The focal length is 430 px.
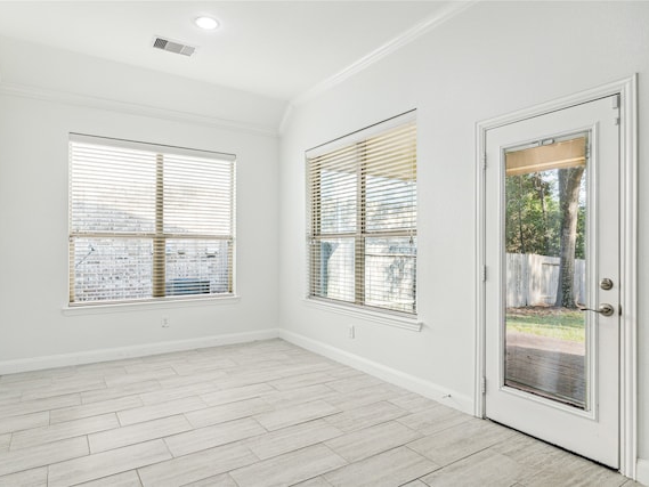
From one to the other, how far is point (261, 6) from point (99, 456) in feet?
10.6

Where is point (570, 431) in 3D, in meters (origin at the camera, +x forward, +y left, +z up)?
(2.54, -1.44, -1.10)

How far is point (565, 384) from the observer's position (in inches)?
102

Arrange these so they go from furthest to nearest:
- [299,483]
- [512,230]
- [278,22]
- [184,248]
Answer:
[184,248] → [278,22] → [512,230] → [299,483]

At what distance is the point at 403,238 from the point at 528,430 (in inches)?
68.3

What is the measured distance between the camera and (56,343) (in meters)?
4.25

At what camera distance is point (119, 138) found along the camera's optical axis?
180 inches

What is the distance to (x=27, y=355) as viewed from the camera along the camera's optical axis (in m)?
4.11

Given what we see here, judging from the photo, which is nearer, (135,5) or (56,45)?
(135,5)

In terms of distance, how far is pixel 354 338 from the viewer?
14.1 feet

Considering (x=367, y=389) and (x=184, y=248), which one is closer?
(x=367, y=389)

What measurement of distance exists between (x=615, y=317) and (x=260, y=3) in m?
3.11

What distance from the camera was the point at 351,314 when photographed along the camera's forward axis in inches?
171

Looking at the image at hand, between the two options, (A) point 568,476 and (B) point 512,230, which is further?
(B) point 512,230

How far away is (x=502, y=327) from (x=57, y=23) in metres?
4.15

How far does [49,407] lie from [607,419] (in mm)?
3712

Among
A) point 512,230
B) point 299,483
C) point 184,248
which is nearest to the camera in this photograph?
point 299,483

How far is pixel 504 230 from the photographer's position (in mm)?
2924

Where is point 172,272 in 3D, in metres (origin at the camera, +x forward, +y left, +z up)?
(4.98, 1.78, -0.33)

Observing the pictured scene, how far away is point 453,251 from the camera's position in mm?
3261

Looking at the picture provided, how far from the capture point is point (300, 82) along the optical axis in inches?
185

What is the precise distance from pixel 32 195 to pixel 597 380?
485 centimetres

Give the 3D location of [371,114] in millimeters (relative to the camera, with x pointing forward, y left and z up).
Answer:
(4080, -442, 1223)
